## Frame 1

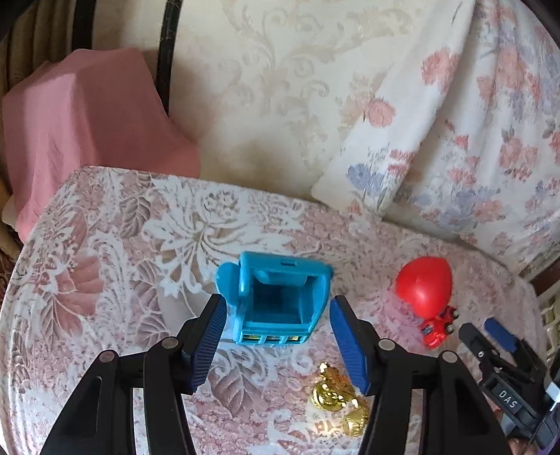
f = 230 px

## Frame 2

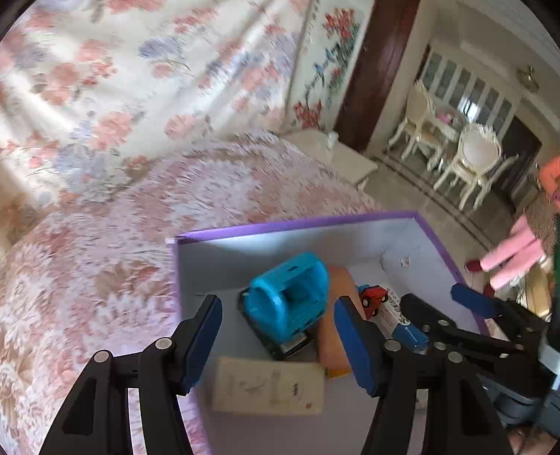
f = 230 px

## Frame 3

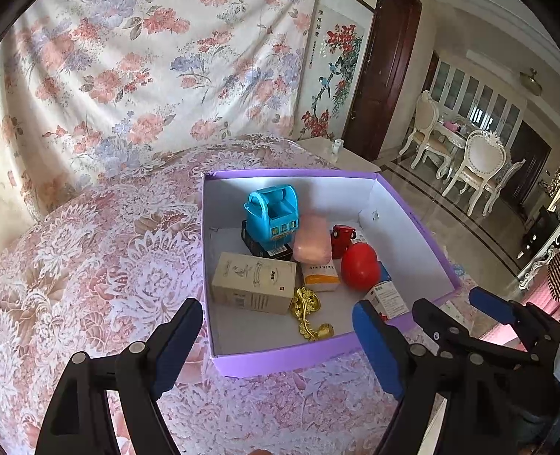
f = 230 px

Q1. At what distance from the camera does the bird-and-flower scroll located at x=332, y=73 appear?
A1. 111.7 cm

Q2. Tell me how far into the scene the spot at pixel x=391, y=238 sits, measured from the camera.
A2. 35.4 cm

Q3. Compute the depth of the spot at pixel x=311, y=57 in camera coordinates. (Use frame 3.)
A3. 93.6 cm

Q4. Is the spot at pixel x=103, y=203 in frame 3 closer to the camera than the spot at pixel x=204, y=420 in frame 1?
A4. no

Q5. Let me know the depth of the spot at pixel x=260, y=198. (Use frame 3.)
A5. 26.3 cm

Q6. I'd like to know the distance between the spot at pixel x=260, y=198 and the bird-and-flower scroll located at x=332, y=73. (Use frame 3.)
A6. 128.0 cm

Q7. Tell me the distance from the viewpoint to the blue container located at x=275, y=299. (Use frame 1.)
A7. 14.3 cm

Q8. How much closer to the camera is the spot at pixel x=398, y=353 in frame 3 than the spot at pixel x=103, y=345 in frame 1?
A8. 5.8 cm

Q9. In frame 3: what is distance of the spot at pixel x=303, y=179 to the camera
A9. 34.1 cm

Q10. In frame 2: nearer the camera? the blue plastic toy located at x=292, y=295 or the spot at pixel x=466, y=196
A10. the blue plastic toy located at x=292, y=295

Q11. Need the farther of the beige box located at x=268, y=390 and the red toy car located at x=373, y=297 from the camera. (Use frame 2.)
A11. the red toy car

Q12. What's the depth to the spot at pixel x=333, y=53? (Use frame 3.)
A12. 100.6 cm

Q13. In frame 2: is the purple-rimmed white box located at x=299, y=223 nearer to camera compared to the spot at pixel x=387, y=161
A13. yes

